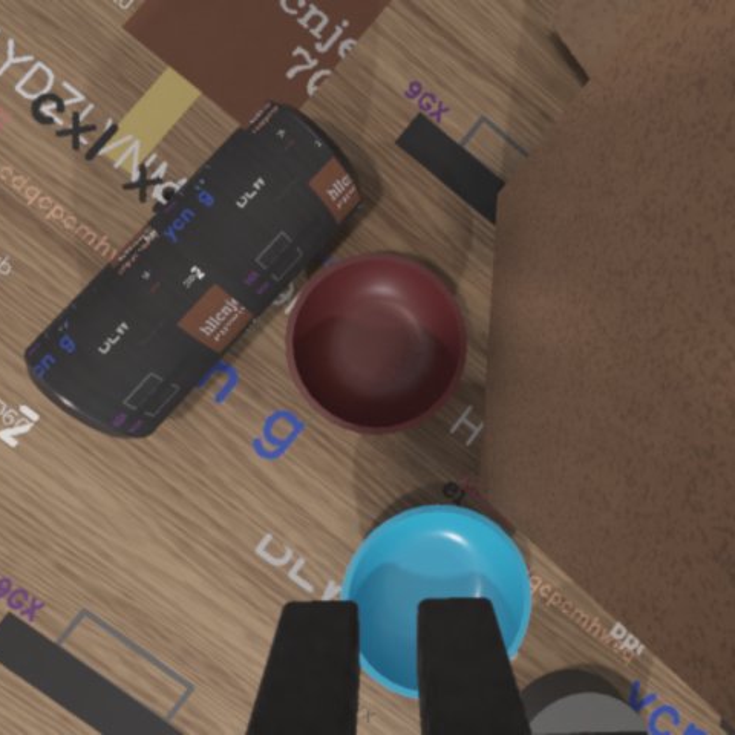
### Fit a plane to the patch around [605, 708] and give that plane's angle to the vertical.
approx. 90 degrees

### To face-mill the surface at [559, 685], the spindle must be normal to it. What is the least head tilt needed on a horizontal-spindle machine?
approx. 0 degrees

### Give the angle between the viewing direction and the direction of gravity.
approx. 2 degrees

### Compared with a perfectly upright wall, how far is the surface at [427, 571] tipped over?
approx. 90 degrees

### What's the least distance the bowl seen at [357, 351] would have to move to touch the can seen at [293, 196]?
approx. 0.5 cm

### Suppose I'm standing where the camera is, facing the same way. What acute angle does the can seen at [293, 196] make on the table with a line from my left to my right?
approx. 49 degrees

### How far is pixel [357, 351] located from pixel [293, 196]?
approx. 7.4 cm

